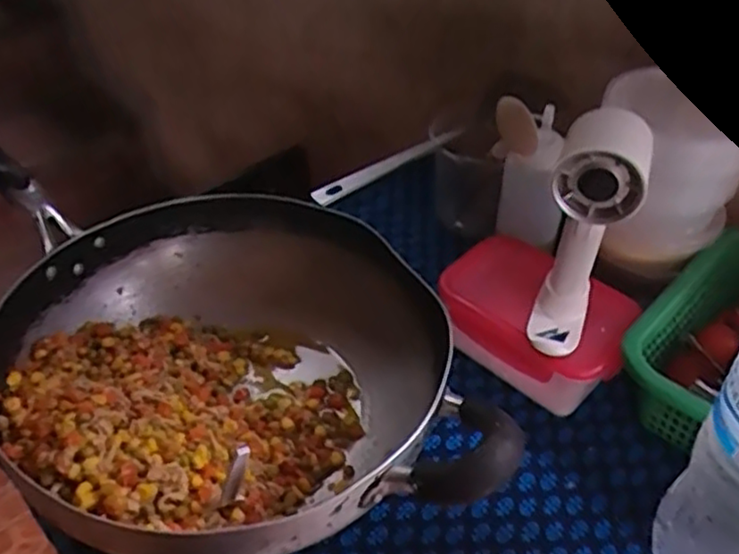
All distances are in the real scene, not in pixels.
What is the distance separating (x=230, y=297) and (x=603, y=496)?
34.5cm

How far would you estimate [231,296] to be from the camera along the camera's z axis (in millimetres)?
608

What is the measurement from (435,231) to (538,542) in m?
0.34

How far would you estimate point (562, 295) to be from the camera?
525 millimetres

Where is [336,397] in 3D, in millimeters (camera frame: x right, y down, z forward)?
(-27, 97, 554)

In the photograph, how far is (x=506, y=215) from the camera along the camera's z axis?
638 millimetres

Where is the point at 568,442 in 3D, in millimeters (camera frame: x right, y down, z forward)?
(158, 132, 546)

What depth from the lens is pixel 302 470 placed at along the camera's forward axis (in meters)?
0.50

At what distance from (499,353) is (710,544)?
188 mm

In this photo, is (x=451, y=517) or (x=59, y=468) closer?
(x=59, y=468)

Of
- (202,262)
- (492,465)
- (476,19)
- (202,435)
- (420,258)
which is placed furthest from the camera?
(476,19)

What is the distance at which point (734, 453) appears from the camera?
371 mm

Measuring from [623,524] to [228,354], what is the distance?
33.1 cm

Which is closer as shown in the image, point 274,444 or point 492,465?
point 492,465

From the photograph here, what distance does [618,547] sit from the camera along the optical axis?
1.585 feet

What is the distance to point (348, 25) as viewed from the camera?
100.6 cm

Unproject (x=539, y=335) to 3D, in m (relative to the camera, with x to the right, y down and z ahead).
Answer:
(0.130, 0.045, 0.523)

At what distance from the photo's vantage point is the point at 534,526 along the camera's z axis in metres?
0.49

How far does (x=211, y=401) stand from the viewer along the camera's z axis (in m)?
0.54

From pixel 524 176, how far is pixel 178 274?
0.31m

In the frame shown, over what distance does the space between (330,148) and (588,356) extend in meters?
0.72

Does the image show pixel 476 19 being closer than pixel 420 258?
No

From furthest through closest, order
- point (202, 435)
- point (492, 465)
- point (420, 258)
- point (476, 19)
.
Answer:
point (476, 19), point (420, 258), point (202, 435), point (492, 465)
